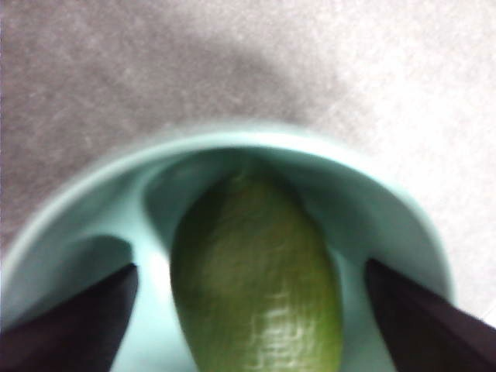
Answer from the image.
To set a sponge in the opposite half of the image from the part of the teal bowl near (98, 225), should the robot put it in the left or right half? -> right
If only the left half of the picture were kept, would the part of the teal bowl near (98, 225) be cropped out? -> no
